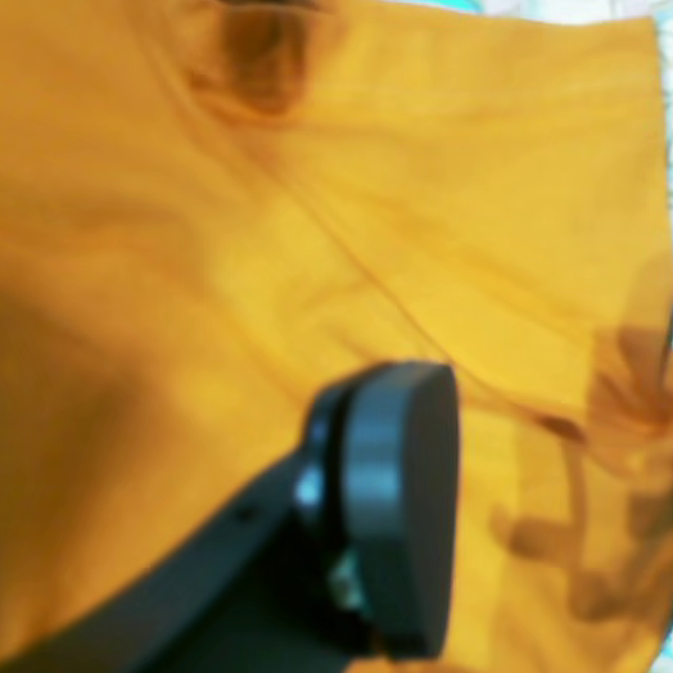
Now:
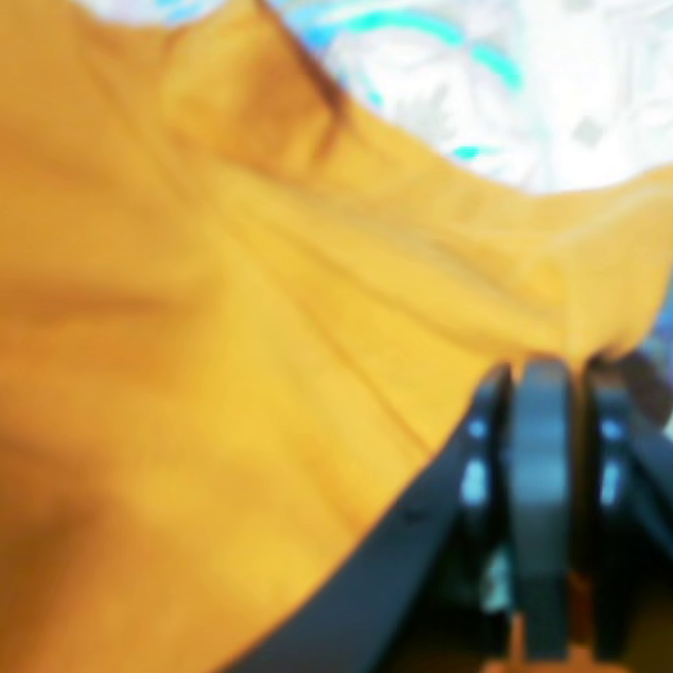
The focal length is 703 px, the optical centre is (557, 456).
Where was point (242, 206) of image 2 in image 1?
[282, 165]
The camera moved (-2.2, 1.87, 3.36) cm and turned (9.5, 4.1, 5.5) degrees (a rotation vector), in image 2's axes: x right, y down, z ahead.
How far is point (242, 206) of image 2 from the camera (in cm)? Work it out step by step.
Match in image 1: (282, 165)
Lens distortion: small
Without the rotation = (282, 165) rotated by (-9.5, -4.1, -5.5) degrees = (217, 316)
Parallax in y = 316 - 206 = 110 px
Pixels from centre = 316 - 456 = -140 px
Depth = (focal length * move down - pixels from centre * move ahead) / parallax = (703 * 1.87 - (-140) * 3.36) / 110 = (1314.61 - (-470.4)) / 110 = 1785.01 / 110 = 16.2 cm
